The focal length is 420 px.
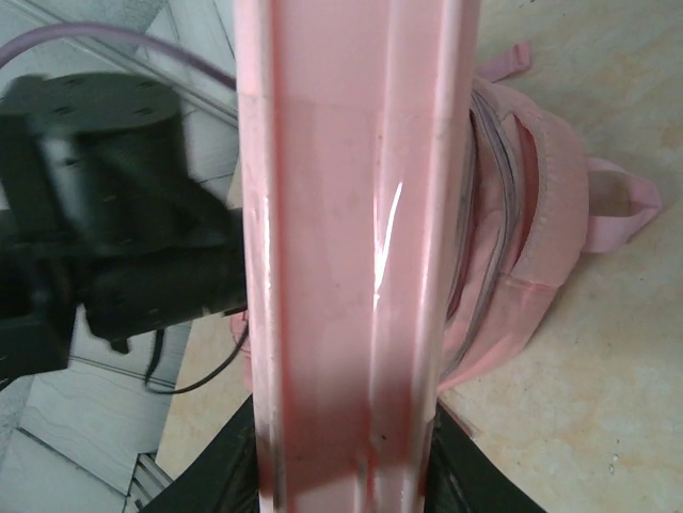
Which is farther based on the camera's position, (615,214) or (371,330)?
(615,214)

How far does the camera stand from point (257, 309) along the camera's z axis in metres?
0.07

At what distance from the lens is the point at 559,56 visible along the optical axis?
0.34 metres

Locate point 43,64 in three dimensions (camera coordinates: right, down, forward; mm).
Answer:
(-520, -331, 714)

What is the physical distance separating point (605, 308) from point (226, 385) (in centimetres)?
52.6

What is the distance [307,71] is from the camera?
0.205ft

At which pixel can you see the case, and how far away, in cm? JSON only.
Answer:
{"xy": [342, 214], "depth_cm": 6.8}

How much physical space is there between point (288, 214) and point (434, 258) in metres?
0.03

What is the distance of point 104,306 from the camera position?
0.607 ft

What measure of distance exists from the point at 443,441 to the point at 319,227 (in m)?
0.04

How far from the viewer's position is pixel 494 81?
378 mm

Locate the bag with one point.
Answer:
[535,214]

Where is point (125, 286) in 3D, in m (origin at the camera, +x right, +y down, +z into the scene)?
(-0.097, 0.014, 0.185)

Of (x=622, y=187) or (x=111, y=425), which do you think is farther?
(x=111, y=425)

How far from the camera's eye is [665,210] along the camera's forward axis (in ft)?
0.89

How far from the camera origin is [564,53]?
0.34 meters

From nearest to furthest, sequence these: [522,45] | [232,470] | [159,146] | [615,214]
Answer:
[232,470] < [159,146] < [615,214] < [522,45]

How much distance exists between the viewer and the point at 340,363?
74 mm

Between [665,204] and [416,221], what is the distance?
0.29 metres
